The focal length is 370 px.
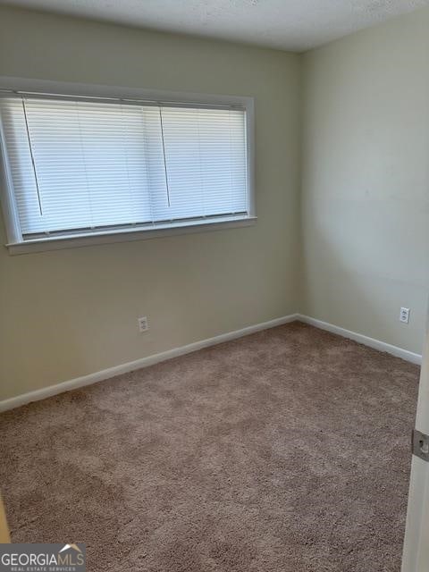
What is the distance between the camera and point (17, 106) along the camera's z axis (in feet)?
7.55

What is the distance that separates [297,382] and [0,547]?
87.0 inches

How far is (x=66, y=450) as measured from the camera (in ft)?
7.02

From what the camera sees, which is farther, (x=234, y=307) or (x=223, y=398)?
(x=234, y=307)

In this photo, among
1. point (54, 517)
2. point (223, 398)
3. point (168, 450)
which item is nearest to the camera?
point (54, 517)

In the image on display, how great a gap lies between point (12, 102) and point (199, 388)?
222cm

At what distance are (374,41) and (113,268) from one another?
2.57 meters

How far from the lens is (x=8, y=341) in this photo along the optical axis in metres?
2.50

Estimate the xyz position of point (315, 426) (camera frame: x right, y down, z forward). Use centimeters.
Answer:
(61, 85, 226)

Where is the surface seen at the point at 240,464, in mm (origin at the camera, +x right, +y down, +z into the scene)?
(139, 937, 1971)

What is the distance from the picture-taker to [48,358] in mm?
2672

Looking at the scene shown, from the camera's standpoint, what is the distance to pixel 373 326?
3.23 m

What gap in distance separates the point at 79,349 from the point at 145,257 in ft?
2.78

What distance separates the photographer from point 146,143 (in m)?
2.80

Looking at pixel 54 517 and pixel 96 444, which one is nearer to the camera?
pixel 54 517

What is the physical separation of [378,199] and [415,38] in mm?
1086

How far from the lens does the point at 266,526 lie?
63.3 inches

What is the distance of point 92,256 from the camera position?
2705 millimetres

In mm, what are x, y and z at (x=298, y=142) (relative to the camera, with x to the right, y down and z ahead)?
(801, -1361, 3557)

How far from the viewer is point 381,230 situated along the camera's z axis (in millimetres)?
2998

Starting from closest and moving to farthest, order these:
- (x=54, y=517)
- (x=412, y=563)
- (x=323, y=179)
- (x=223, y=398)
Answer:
1. (x=412, y=563)
2. (x=54, y=517)
3. (x=223, y=398)
4. (x=323, y=179)

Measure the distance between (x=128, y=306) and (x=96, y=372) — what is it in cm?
56

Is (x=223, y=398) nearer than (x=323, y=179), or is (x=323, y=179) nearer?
(x=223, y=398)
